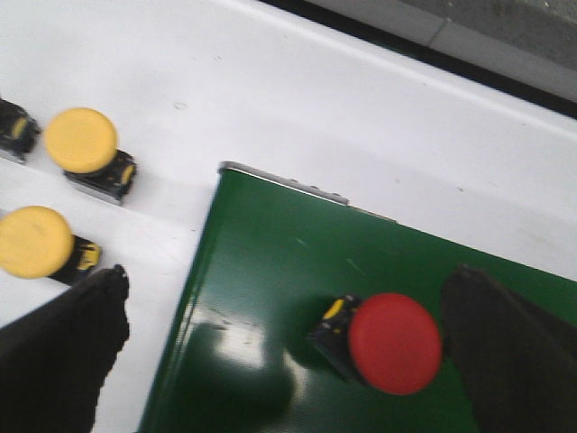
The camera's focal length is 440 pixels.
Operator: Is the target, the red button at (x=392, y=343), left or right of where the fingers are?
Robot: Should be right.
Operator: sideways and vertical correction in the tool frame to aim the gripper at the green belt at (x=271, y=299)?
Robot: Shift 0.8 cm left and 6.7 cm down.
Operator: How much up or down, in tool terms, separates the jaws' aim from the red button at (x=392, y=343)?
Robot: I'd say 4.1 cm down.
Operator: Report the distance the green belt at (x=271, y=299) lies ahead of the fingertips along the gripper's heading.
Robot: Close to 11.4 cm.
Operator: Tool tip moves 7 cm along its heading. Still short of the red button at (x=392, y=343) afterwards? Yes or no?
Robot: no
